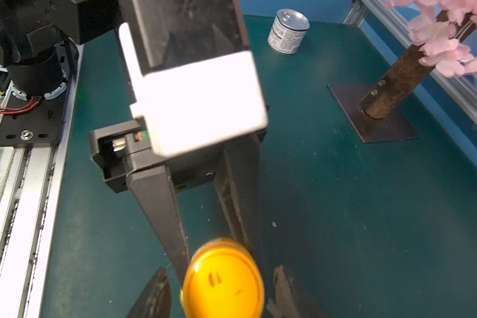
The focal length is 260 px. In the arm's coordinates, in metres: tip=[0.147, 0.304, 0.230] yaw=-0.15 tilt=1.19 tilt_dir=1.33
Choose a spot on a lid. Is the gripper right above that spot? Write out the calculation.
Lid: pixel (221, 291)
Spot straight below the gripper: (214, 290)
Gap right in the picture ~ 0.003 m
Gap up in the picture ~ 0.000 m
Picture right, in the arm's axes = (cos(yaw), sin(yaw)) = (cos(-0.15), sin(-0.15)) = (0.989, -0.149)
Picture up, in the arm's axes = (-sin(yaw), cos(yaw)) = (0.149, 0.989)
Move = gap right * picture right + gap up * picture up = 0.003 * (0.989, -0.149) + 0.000 * (0.149, 0.989) = (0.003, 0.000) m
Goal = tip + move = (0.147, 0.304) + (0.003, 0.000) = (0.150, 0.304) m
Length of the move = sqrt(0.003**2 + 0.000**2) = 0.003 m
Lined up (within 0.02 m)? 0.003 < 0.02, so yes
